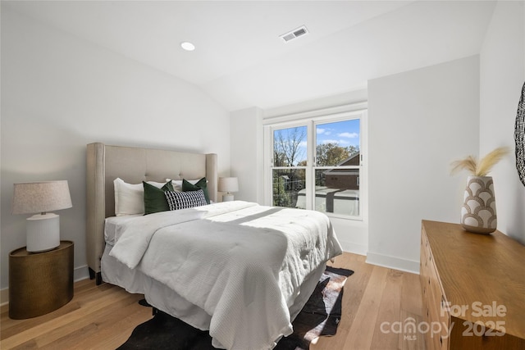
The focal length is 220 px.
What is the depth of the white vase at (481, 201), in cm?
143.6
